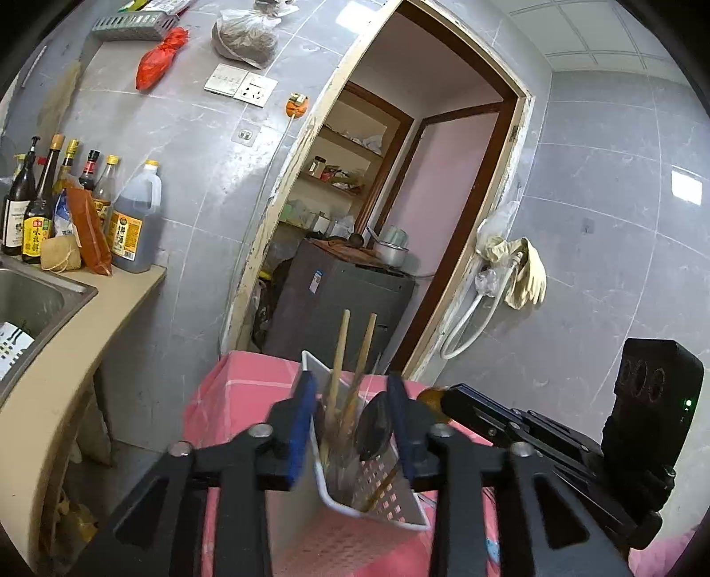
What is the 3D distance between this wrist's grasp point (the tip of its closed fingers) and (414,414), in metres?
0.04

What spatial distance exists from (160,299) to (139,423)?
496 millimetres

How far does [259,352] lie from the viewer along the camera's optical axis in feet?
5.79

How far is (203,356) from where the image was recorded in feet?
2.33

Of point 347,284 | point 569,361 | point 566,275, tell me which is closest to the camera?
point 569,361

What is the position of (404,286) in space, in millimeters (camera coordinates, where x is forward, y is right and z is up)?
(1365, 274, 118)

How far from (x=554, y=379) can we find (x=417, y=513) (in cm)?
82.3

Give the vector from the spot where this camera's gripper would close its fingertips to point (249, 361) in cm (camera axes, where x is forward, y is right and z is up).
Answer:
(28.9, -16.5, -5.0)

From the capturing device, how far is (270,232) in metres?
0.67

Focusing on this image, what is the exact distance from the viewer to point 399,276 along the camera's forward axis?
1330 millimetres

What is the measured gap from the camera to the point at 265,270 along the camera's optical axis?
1.87 m

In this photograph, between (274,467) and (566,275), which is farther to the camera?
(566,275)

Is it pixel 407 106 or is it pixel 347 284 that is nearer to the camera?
pixel 347 284

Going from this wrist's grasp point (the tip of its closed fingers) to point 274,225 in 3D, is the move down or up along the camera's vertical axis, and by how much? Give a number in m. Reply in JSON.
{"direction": "up", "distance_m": 0.252}

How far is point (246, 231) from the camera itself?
0.64 metres

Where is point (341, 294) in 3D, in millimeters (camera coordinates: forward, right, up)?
(1221, -44, 66)

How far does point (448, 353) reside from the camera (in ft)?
3.23

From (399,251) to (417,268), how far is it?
13.8 centimetres

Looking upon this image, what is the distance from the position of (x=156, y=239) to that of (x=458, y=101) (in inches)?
76.77

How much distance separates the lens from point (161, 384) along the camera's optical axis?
0.68 m

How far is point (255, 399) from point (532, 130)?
1.37 m

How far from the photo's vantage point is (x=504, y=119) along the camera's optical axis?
2.781 feet

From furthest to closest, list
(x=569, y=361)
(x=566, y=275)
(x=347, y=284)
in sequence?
(x=347, y=284) → (x=566, y=275) → (x=569, y=361)

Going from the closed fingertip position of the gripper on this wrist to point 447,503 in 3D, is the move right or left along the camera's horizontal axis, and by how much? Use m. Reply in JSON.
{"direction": "right", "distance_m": 0.024}

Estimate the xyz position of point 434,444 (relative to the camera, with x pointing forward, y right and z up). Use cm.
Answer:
(7.8, 2.7, -4.4)

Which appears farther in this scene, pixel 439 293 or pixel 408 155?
pixel 408 155

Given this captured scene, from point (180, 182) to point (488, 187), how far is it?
1047mm
